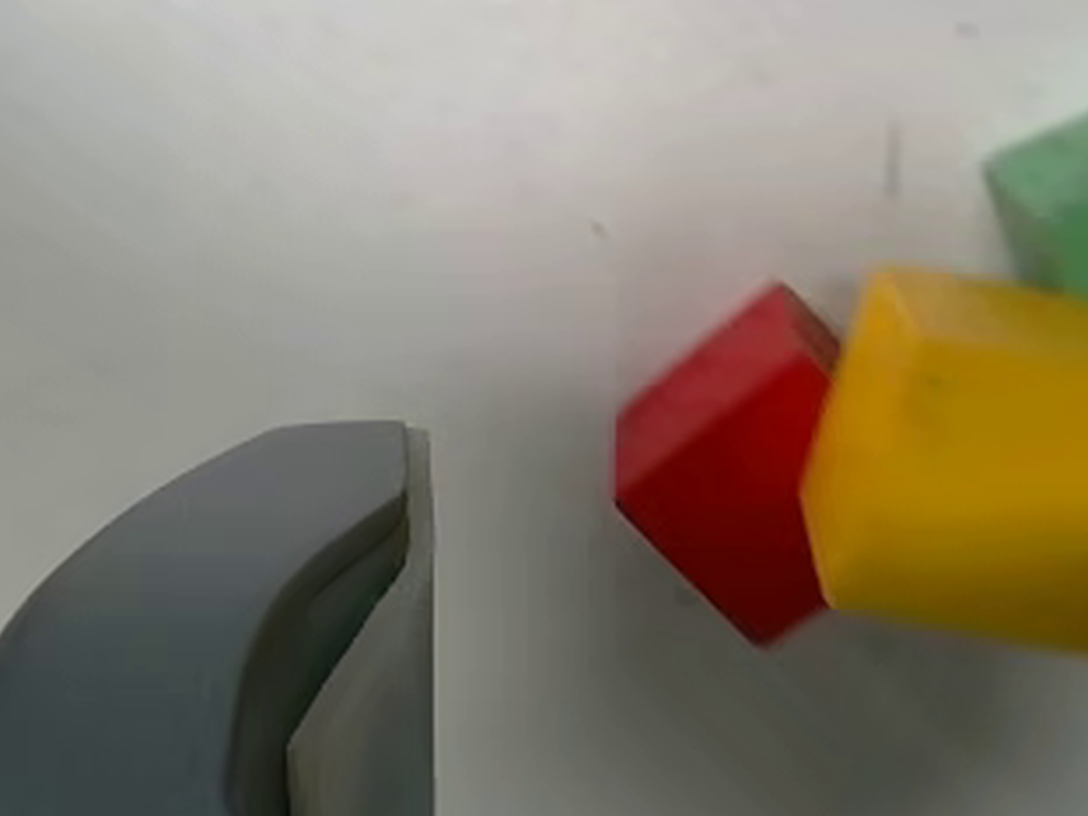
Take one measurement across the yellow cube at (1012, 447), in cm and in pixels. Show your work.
Real size ≈ 5.0 cm
Opposite edges: (973, 633), (1045, 294)
Apparent size = √((1045 - 973)² + (633 - 294)²) = 347 px
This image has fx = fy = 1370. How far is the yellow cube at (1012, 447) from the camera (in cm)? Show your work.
Depth = focal length · real size / apparent size = 1370 · 5.0 / 347 = 19.7 cm
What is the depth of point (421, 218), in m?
0.249
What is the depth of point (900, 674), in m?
0.280
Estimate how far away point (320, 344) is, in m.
0.264
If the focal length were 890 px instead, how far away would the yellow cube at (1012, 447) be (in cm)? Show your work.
Depth = focal length · real size / apparent size = 890 · 5.0 / 347 = 12.8 cm
